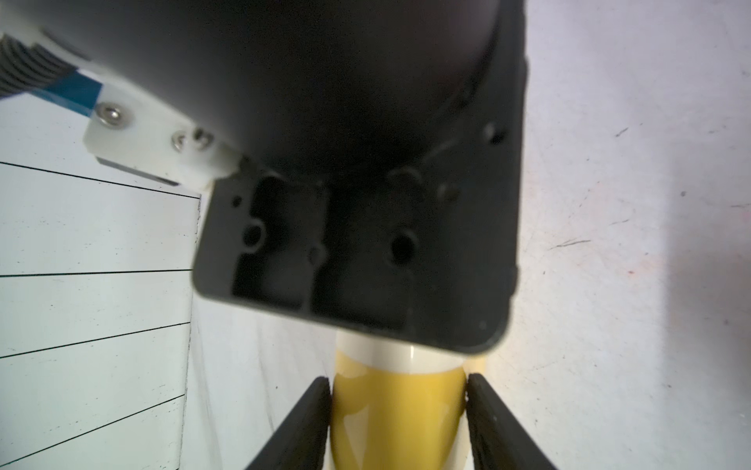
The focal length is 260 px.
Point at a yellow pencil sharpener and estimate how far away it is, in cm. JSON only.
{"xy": [398, 410], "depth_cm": 7.3}
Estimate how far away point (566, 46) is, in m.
0.125
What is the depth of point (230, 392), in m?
0.218
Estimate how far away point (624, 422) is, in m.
0.110
